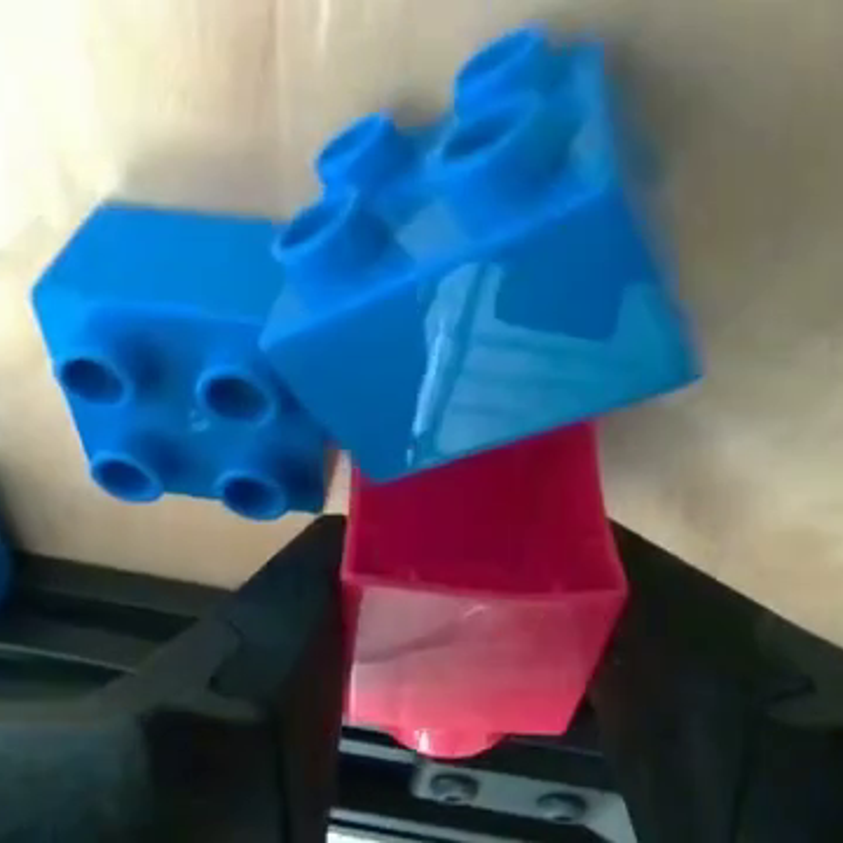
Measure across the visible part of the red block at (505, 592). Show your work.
True span ≈ 3.2 cm
Opposite edges: (347, 625), (622, 569)
Span in the image = sqrt((622 - 347)^2 + (625 - 569)^2) = 281 px
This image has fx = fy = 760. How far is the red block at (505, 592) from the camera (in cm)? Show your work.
Depth = focal length * true span / span in the image = 760 * 3.2 / 281 = 8.7 cm
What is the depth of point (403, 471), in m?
0.07
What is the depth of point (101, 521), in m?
0.14
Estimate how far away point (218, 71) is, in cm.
7.9
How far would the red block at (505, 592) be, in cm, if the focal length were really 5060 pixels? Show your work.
Depth = focal length * true span / span in the image = 5060 * 3.2 / 281 = 57.6 cm
